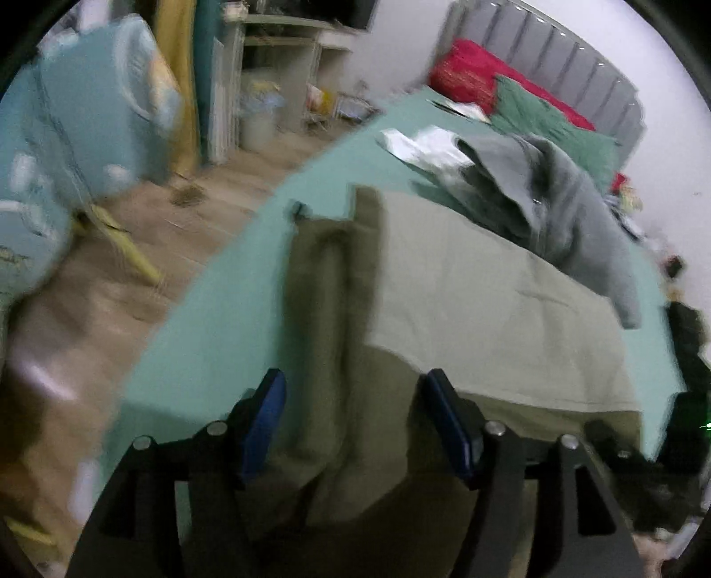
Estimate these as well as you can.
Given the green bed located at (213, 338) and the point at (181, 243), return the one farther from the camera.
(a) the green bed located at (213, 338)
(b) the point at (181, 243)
b
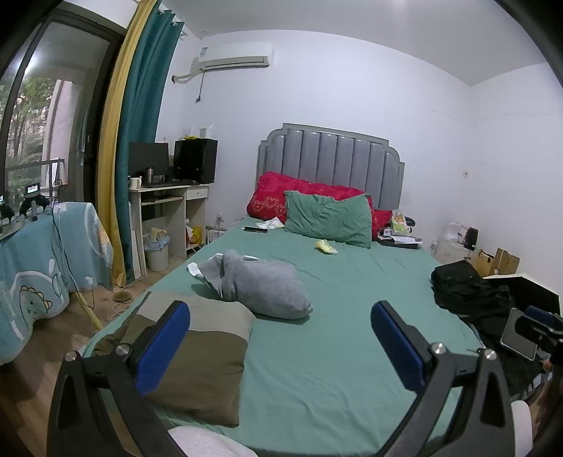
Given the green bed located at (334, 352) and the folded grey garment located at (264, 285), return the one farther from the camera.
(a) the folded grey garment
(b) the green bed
a
